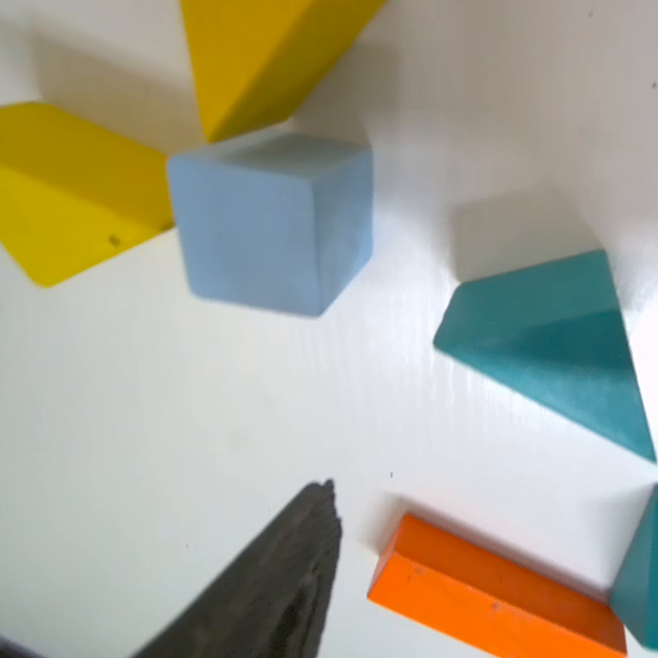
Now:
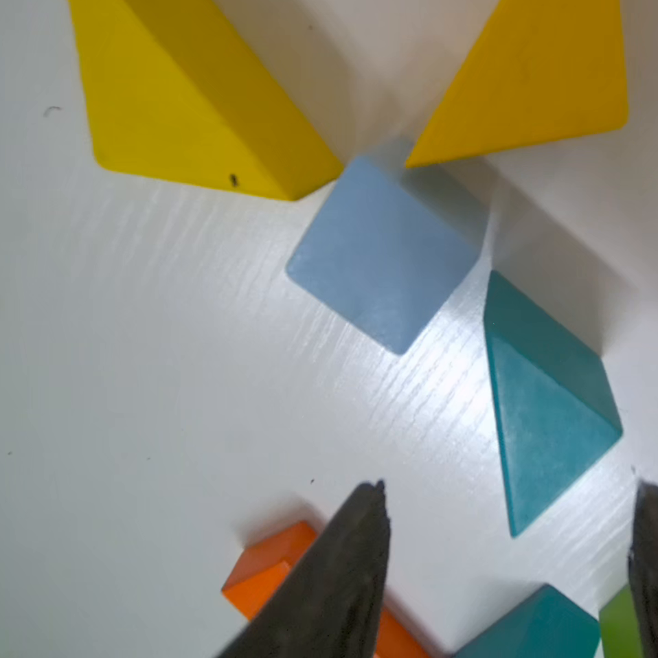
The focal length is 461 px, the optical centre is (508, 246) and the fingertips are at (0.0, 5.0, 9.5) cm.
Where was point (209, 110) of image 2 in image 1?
[64, 194]
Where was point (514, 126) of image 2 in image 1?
[256, 38]
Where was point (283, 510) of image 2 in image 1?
[386, 509]
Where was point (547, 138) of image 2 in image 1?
[288, 29]
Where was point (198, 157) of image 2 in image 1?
[84, 238]
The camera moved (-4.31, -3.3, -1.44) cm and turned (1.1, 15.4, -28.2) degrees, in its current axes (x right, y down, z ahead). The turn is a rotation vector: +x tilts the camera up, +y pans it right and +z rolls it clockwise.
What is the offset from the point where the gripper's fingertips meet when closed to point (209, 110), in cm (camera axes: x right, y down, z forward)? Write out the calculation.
Match in image 1: (64, 194)
Lens distortion: small
Without the rotation = (64, 194) rotated by (-1.1, -15.4, 28.2) degrees = (-135, -130)
Parallax in x = -135 - 209 = -344 px
Pixels from centre = -135 - 508 = -643 px
Depth = (focal length * move right - pixels from centre * move ahead) / parallax = (461 * (-4.31) - (-643) * (-1.44)) / (-344) = (-1986.91 - 925.92) / (-344) = -2912.83 / (-344) = 8.5 cm
Right of the camera = (x - centre x) * depth / focal length = (209 - 508) * 8.5 / 461 = -5.5 cm
Down from the camera = (y - centre y) * depth / focal length = (110 - 246) * 8.5 / 461 = -2.5 cm
From the fingertips = (right, down, depth) - fingertips = (-5.5, -2.5, 8.5) - (0.0, 5.0, 9.5) = (-5.5, -7.5, -1.0) cm
Between the fingers? no
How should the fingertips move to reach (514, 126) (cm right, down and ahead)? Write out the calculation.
Match in image 1: (256, 38)
Lens distortion: small
Without the rotation = (256, 38) rotated by (-1.1, -15.4, 28.2) degrees = (235, -127)
Parallax in x = 235 - 514 = -279 px
Pixels from centre = 235 - 508 = -273 px
Depth = (focal length * move right - pixels from centre * move ahead) / parallax = (461 * (-4.31) - (-273) * (-1.44)) / (-279) = (-1986.91 - 393.12) / (-279) = -2380.03 / (-279) = 8.5 cm
Right of the camera = (x - centre x) * depth / focal length = (514 - 508) * 8.5 / 461 = 0.1 cm
Down from the camera = (y - centre y) * depth / focal length = (126 - 246) * 8.5 / 461 = -2.2 cm
From the fingertips = (right, down, depth) - fingertips = (0.1, -2.2, 8.5) - (0.0, 5.0, 9.5) = (0.1, -7.2, -1.0) cm
Between the fingers? no
